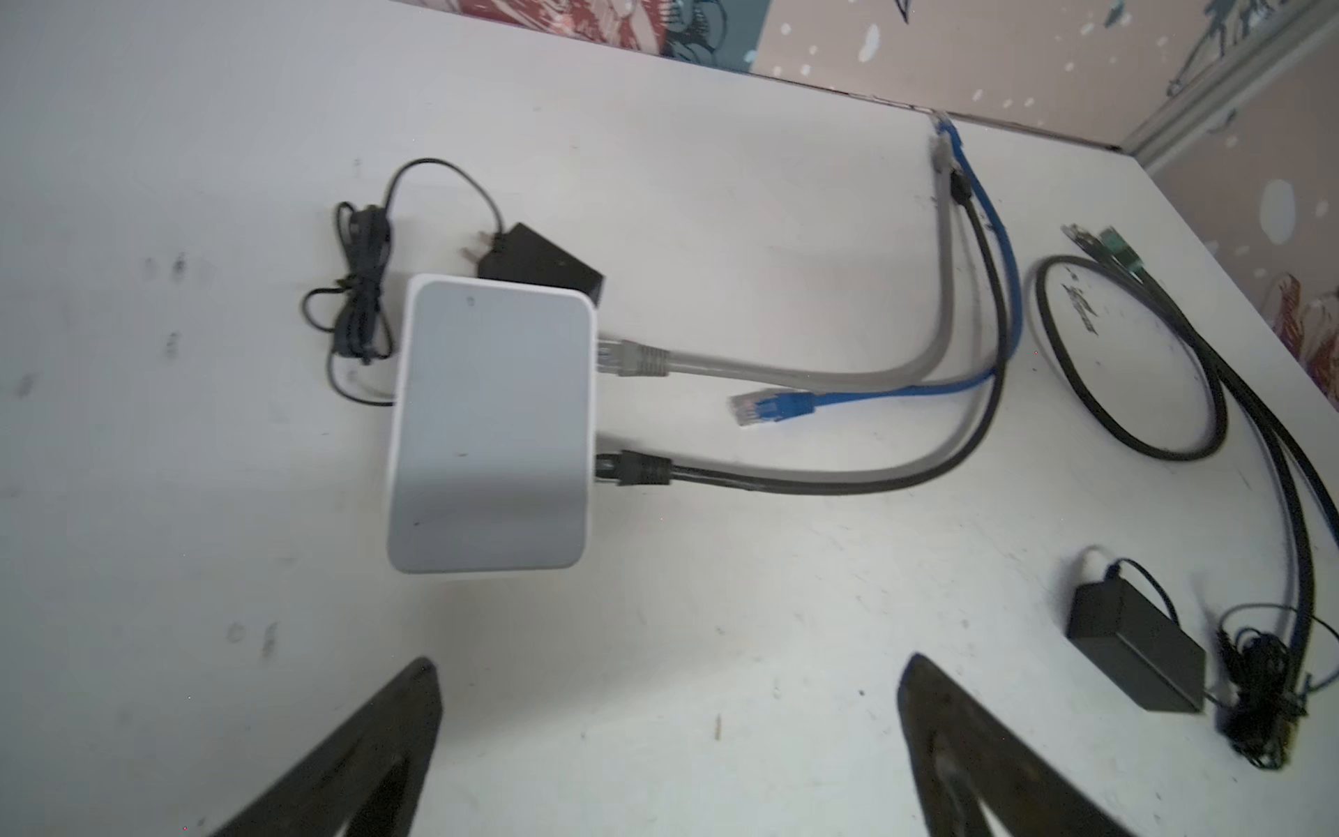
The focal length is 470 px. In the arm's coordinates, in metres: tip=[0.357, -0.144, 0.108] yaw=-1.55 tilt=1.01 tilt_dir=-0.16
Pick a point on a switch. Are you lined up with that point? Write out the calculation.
Switch: at (492, 427)
Spot straight below the gripper: (587, 688)
Gap right in the image ≈ -0.046 m
Gap up in the image ≈ 0.077 m
Image right, in the arm's axes = (cos(yaw), sin(yaw)) = (cos(-1.55), sin(-1.55)) = (0.021, -1.000)
Image up, in the arm's axes = (-sin(yaw), cos(yaw)) = (1.000, 0.021)
Move = gap right * image right + gap up * image up = -0.046 * (0.021, -1.000) + 0.077 * (1.000, 0.021) = (0.076, 0.048) m
Goal = tip + move = (0.357, -0.144) + (0.076, 0.048) = (0.433, -0.096) m
Distance to move = sqrt(0.076^2 + 0.048^2) = 0.090 m
Lined up (within 0.02 m)? 0.090 >= 0.02, so no
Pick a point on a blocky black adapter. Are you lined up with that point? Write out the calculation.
Blocky black adapter: at (539, 264)
Spot straight below the gripper: (587, 688)
Gap right in the image ≈ -0.040 m
Gap up in the image ≈ 0.161 m
Image right, in the arm's axes = (cos(yaw), sin(yaw)) = (cos(-1.55), sin(-1.55)) = (0.021, -1.000)
Image up, in the arm's axes = (-sin(yaw), cos(yaw)) = (1.000, 0.021)
Move = gap right * image right + gap up * image up = -0.040 * (0.021, -1.000) + 0.161 * (1.000, 0.021) = (0.160, 0.043) m
Goal = tip + move = (0.357, -0.144) + (0.160, 0.043) = (0.517, -0.101) m
Distance to move = sqrt(0.160^2 + 0.043^2) = 0.166 m
Lined up (within 0.02 m)? 0.166 >= 0.02, so no
